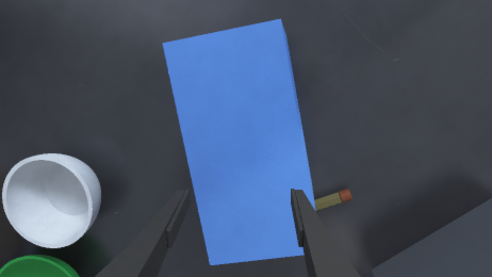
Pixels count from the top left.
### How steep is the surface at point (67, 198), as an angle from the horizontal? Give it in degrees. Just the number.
0

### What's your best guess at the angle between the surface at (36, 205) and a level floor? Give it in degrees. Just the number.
63

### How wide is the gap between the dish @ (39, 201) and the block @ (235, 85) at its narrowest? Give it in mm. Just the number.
130

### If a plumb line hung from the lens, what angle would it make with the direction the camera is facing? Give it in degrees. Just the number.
15

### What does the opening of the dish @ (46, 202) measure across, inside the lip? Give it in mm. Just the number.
83

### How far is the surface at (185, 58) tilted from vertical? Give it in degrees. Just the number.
90

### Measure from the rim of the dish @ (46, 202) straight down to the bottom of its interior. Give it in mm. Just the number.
35

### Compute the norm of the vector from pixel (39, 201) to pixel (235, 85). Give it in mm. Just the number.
286

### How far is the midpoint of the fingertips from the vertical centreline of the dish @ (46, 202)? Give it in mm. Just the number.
216

